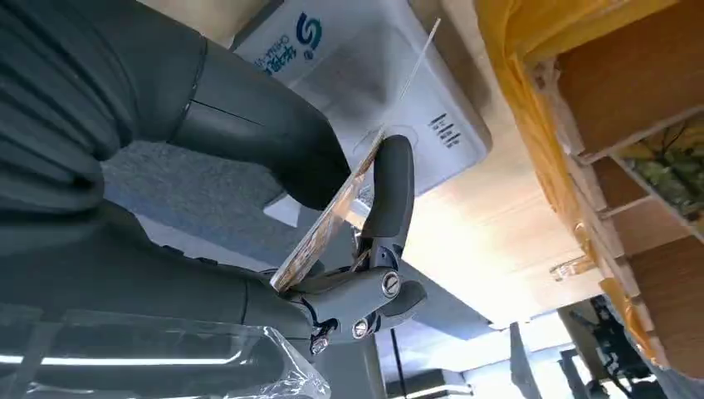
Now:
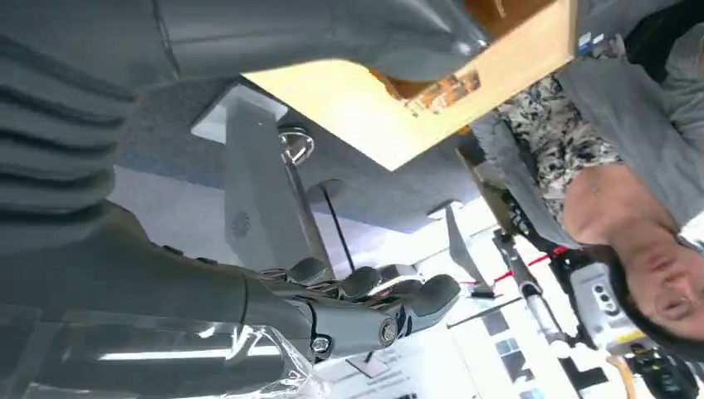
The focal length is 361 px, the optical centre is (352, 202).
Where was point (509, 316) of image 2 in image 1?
out of view
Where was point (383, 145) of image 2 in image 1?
[503, 305]
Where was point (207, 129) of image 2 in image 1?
[280, 210]
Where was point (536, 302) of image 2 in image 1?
out of view
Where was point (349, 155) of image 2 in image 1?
hidden
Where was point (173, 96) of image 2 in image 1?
[256, 176]
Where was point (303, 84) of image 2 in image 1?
[436, 245]
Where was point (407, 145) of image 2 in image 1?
[531, 305]
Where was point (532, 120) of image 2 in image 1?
hidden
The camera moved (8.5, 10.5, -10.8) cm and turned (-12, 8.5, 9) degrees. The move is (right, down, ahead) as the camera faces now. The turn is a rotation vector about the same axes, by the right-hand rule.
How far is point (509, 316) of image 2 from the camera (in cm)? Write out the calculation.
Match in image 1: out of view, so can't triangulate
Depth by eye: about 527.7 cm
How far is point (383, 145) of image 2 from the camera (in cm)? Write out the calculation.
Match in image 1: (503, 305)
Lens distortion: small
With the camera's turn undone = (503, 305) rotated by (12, -8.5, -9) degrees = (447, 205)
Disparity in x = 447 - 383 = 64 px
Pixels from centre = 447 - 352 = 95 px
Depth = (focal length * move right - pixels from centre * move ahead) / disparity = (361 * 8.5 - 95 * (-10.8)) / 64 = (3068.5 - (-1026)) / 64 = 4094.5 / 64 = 64.0 cm
